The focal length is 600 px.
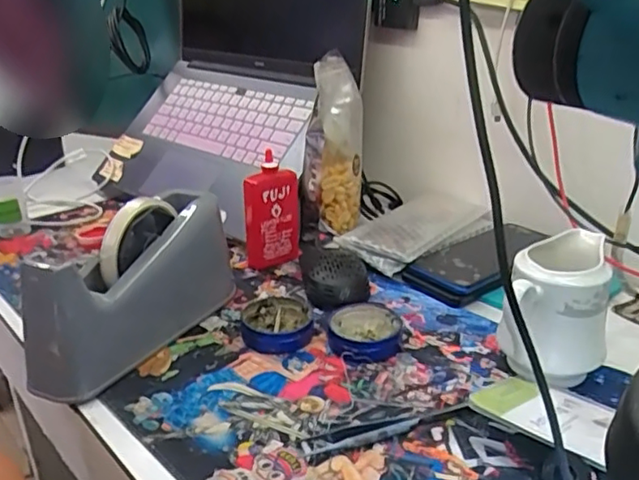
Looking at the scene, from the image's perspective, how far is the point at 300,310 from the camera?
0.53 meters

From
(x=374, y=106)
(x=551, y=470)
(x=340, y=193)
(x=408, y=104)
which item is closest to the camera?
(x=551, y=470)

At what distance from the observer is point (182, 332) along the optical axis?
0.52 metres

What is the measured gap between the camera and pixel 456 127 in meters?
0.73

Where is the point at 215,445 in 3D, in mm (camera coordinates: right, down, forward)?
(-69, 136, 394)

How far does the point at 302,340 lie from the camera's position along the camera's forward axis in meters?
0.50

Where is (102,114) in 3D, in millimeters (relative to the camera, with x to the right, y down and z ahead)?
(-394, -228, 1084)

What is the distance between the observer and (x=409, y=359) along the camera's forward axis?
480 mm

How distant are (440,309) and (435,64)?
0.31 meters

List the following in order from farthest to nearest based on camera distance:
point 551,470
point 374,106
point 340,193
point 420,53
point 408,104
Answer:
point 374,106, point 408,104, point 420,53, point 340,193, point 551,470

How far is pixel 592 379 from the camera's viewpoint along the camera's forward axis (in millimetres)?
451

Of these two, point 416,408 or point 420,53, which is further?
point 420,53

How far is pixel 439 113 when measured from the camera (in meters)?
0.75

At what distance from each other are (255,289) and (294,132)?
22.0 cm

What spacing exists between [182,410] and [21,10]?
1014 millimetres

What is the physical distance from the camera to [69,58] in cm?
110.8

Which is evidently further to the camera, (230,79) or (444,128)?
(230,79)

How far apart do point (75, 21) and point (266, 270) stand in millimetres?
751

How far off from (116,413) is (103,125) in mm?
773

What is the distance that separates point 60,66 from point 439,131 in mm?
746

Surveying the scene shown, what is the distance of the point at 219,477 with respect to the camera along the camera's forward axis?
367 millimetres

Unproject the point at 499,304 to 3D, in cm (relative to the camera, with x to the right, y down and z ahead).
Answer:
(16.9, 6.1, 56.0)
